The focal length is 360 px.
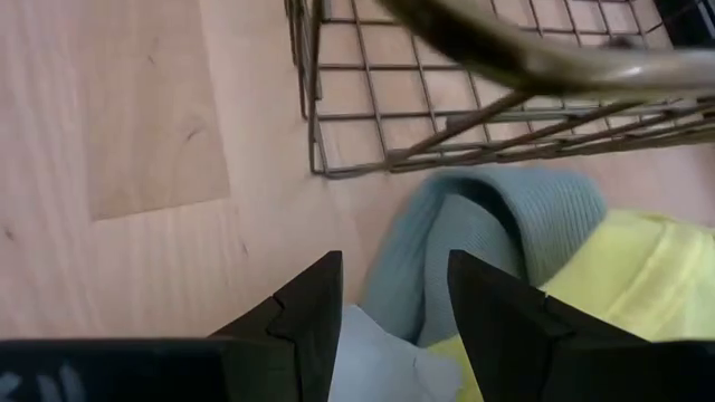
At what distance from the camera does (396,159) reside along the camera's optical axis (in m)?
0.163

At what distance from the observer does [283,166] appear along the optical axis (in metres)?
0.149

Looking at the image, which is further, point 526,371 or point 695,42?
point 695,42

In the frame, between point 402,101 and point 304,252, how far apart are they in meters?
0.087

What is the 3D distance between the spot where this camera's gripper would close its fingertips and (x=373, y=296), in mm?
37

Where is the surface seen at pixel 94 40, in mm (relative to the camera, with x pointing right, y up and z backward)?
(-105, 65, -141)

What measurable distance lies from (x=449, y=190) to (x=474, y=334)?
0.075 metres

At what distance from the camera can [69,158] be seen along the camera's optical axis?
128 mm

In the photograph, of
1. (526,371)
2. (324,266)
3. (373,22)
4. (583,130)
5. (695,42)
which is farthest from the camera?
(695,42)

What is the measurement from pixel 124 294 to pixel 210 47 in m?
0.105

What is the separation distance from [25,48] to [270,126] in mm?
93

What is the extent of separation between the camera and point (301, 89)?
0.161 meters

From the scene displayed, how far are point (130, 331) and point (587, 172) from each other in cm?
22.4

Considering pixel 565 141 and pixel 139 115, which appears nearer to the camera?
pixel 139 115

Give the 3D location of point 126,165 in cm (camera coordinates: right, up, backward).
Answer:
(-8.6, 1.4, -13.3)

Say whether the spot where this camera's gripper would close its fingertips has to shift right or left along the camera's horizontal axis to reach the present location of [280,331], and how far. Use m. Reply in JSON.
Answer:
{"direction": "left", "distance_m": 0.023}

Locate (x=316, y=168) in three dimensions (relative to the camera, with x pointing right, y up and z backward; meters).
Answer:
(-0.018, 0.015, -0.153)

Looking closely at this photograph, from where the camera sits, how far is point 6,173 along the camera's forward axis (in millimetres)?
121

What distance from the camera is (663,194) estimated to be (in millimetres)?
209

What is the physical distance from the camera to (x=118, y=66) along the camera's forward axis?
0.463ft

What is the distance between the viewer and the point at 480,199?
0.481 feet

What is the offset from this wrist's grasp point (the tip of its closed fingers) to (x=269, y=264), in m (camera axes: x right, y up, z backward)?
(-0.045, -0.004, -0.029)

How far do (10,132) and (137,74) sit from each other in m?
0.046

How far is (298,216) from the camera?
0.146 metres

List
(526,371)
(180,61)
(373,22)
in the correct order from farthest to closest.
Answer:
(373,22) > (180,61) > (526,371)

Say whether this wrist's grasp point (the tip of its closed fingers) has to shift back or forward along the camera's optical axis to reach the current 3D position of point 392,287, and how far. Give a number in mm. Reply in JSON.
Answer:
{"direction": "forward", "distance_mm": 31}
